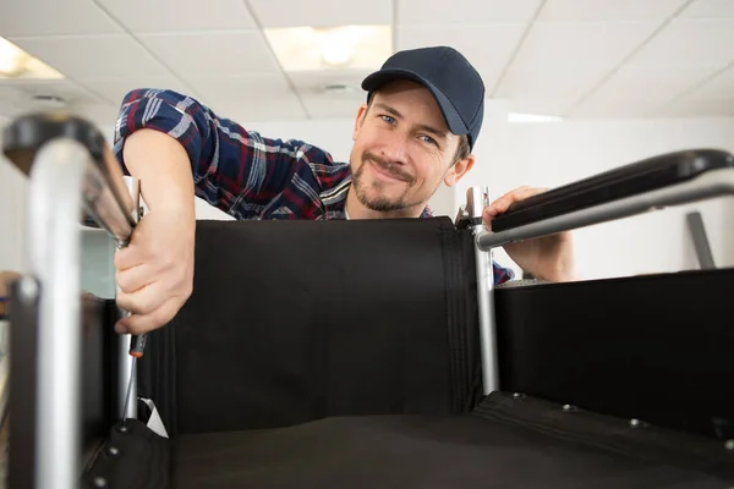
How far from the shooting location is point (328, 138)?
426 cm

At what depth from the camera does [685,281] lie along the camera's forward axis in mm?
608

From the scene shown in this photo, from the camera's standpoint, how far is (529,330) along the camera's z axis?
0.86 metres

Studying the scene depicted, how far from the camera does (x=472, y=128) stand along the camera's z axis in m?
1.14

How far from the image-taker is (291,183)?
120 centimetres

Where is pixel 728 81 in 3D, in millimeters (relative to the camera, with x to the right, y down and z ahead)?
(2173, -982, 3562)

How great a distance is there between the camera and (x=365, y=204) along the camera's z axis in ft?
3.67

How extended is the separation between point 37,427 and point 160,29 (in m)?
2.76

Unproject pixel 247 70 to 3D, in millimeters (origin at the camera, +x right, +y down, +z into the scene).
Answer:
(-656, -958, 3258)

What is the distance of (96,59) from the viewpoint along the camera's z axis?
303cm

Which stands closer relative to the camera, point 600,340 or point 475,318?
point 600,340

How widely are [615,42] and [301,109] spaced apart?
6.59 feet

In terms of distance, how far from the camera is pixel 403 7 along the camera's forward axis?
259 cm

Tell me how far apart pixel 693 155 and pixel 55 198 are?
1.41ft

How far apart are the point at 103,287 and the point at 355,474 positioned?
4.15 meters

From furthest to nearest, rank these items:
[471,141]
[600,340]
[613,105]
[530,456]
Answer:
1. [613,105]
2. [471,141]
3. [600,340]
4. [530,456]

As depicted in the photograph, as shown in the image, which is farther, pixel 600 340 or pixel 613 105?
pixel 613 105

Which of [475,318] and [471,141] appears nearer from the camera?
[475,318]

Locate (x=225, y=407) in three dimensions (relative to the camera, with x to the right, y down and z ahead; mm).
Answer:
(-201, 232, 843)

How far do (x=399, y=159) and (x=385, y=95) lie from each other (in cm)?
13

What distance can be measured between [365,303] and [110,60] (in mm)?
2725

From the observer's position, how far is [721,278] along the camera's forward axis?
1.87ft

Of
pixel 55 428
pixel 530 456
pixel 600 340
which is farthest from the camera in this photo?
pixel 600 340
